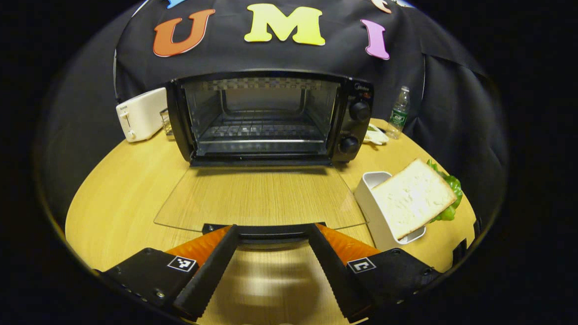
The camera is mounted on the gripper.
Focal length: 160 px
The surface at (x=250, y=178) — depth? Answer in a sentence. As far as I can tell, the surface at (x=250, y=178) is 263 mm from the camera.
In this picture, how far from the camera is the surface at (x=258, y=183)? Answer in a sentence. The camera is separated from the surface at (x=258, y=183) by 255 mm.
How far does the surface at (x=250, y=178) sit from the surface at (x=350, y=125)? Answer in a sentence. The surface at (x=250, y=178) lies at a distance from the surface at (x=350, y=125) of about 193 mm.
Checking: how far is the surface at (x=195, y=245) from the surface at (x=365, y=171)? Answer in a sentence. The real-world distance between the surface at (x=195, y=245) and the surface at (x=365, y=171) is approximately 312 mm.
